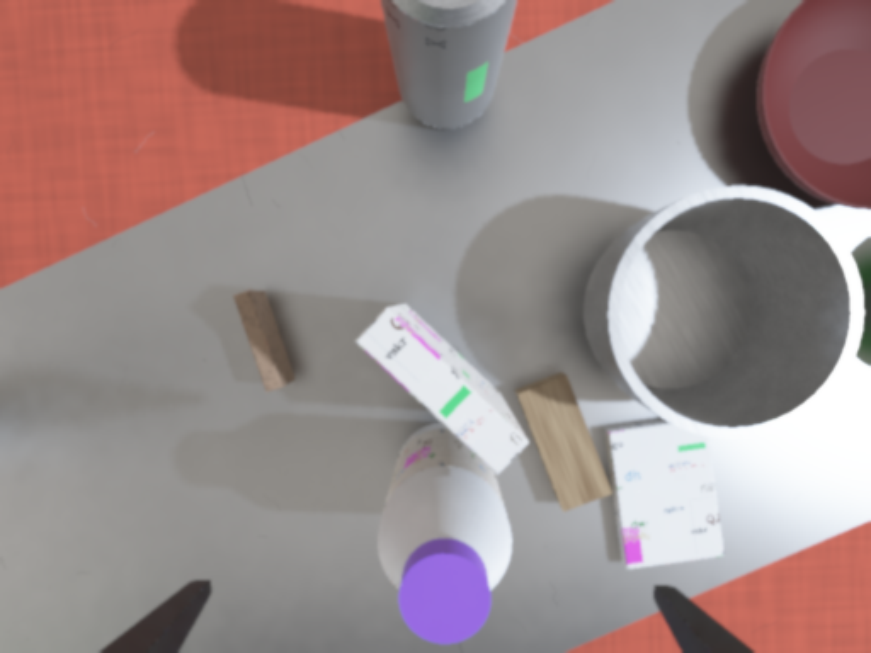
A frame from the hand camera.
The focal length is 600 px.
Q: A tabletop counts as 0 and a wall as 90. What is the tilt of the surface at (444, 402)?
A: roughly 0 degrees
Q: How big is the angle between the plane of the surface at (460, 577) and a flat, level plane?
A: roughly 0 degrees
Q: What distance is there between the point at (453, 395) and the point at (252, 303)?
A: roughly 14 centimetres
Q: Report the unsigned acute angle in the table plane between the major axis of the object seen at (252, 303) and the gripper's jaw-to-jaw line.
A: roughly 71 degrees
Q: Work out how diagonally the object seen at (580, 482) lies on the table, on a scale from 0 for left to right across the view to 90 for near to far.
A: roughly 69 degrees
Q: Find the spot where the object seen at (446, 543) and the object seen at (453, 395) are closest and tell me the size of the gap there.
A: roughly 1 centimetre
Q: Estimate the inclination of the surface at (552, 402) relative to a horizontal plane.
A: roughly 0 degrees
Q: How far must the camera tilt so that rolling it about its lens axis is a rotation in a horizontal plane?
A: roughly 3 degrees
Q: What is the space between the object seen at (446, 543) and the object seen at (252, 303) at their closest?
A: roughly 7 centimetres
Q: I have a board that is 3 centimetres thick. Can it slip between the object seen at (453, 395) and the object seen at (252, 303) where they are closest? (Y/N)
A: Y
